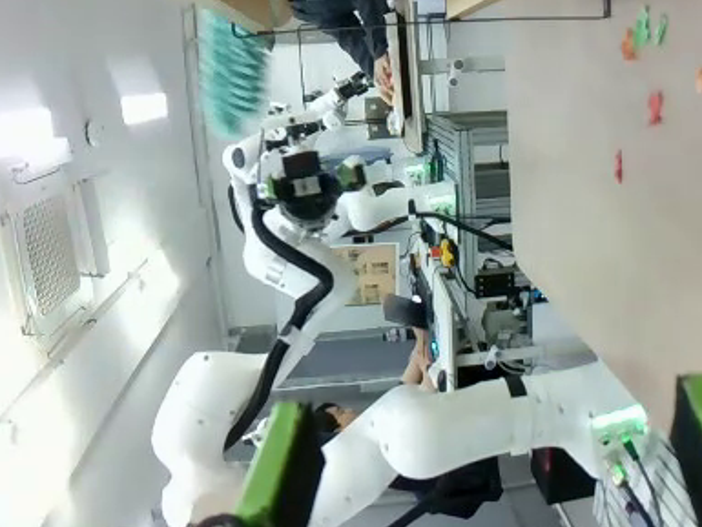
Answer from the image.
Query: Camera-to-spot at pixel (x=28, y=0) range (feet)?
Result: 9.5 ft
Query: Let me know the depth of the spot at pixel (x=398, y=272). In feet, please.
Result: 11.8 ft
Query: Judge whether the spot at pixel (x=546, y=165) lies more than 4.3 ft away from the camera.
Result: no
